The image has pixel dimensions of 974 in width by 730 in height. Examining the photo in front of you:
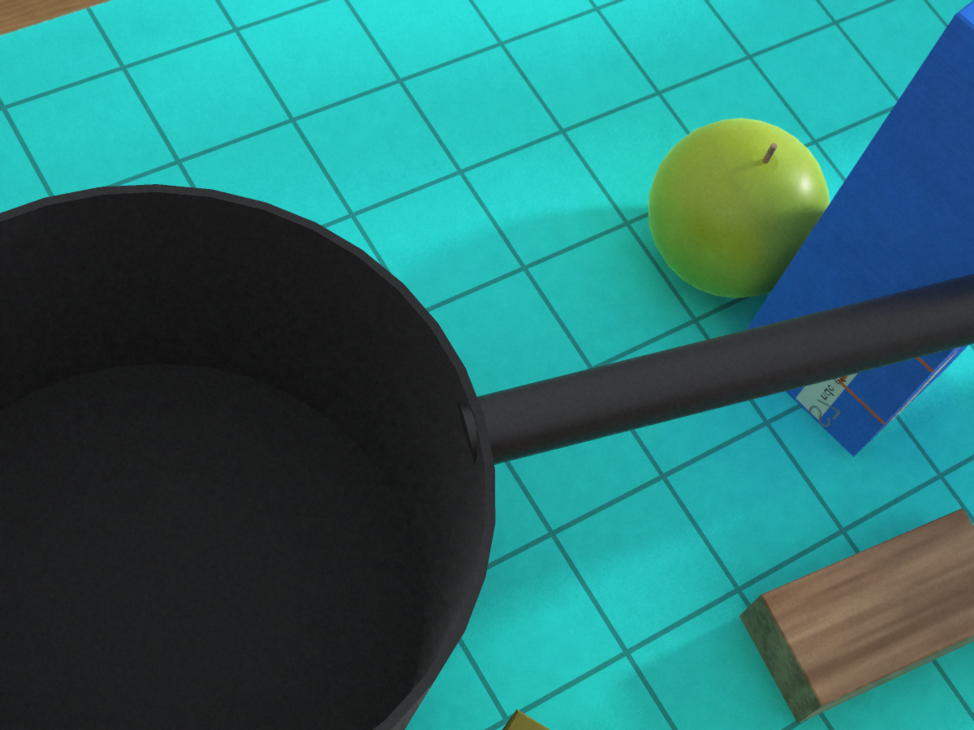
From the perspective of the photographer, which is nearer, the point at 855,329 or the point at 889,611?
the point at 855,329

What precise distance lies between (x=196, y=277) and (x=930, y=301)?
24.4 cm

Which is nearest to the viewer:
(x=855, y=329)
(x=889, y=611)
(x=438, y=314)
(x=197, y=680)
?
(x=855, y=329)

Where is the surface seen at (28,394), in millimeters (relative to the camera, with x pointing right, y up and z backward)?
(-169, -11, -564)

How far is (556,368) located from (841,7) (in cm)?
25.4

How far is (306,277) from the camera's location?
512 millimetres

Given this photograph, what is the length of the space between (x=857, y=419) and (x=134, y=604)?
284 millimetres

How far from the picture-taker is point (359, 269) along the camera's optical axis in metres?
0.491

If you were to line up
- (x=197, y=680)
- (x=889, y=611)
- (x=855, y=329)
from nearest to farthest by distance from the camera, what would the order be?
(x=855, y=329)
(x=197, y=680)
(x=889, y=611)

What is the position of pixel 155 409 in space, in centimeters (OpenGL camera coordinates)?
(-12.3, -1.6, -57.1)

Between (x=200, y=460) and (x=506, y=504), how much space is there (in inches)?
4.55

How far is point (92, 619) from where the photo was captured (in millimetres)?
530

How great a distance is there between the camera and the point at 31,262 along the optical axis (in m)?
0.496

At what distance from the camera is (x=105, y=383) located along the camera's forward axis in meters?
0.572

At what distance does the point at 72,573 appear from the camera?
53.6 centimetres

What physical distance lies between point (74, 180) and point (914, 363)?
13.17 inches

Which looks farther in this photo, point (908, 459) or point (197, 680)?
point (908, 459)

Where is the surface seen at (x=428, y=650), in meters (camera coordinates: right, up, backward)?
(-0.020, -0.097, -0.521)

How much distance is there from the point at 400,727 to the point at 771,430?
0.765 ft

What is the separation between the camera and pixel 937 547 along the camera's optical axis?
1.893 feet

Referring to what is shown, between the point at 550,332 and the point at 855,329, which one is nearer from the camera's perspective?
the point at 855,329

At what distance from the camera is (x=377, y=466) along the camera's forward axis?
1.884 feet

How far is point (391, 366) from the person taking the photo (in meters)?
0.517
